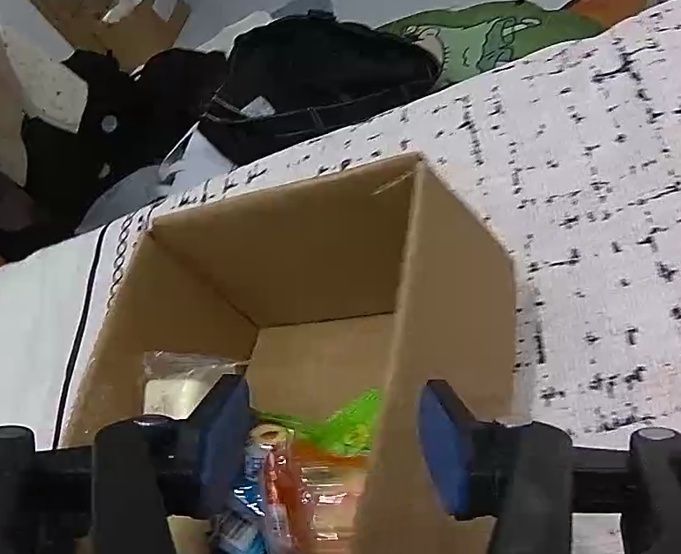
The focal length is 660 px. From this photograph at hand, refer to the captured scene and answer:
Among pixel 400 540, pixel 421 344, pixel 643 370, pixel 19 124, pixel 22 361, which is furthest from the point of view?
pixel 19 124

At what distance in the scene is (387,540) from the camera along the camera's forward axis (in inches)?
6.81

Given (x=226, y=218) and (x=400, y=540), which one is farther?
(x=226, y=218)

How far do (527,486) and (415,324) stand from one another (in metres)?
0.126

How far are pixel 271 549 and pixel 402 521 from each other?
4.11 inches

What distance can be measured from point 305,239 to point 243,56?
0.860 metres

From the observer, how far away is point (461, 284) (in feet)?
0.763

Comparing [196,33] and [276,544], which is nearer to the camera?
[276,544]

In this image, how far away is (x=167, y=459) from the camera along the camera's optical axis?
91mm

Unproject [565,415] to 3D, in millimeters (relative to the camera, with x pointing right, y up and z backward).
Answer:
(93, -59, -259)

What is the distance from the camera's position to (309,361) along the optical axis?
1.117 ft

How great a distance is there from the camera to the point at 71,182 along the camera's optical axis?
1.315 metres

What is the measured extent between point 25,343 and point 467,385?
0.407 meters

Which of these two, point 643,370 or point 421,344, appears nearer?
point 421,344

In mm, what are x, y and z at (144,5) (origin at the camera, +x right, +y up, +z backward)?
(-563, 770, -1713)

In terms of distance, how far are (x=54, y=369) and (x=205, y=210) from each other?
0.240 meters

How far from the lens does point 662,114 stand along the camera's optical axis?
305mm

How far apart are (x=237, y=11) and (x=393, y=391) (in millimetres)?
1774

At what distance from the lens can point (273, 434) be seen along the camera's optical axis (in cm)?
28.0

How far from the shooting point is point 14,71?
0.869m

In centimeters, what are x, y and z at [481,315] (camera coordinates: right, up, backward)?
(5.2, -1.4, -23.9)

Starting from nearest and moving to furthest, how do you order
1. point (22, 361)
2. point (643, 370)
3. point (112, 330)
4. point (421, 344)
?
point (421, 344), point (643, 370), point (112, 330), point (22, 361)

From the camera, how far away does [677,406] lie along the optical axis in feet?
0.771
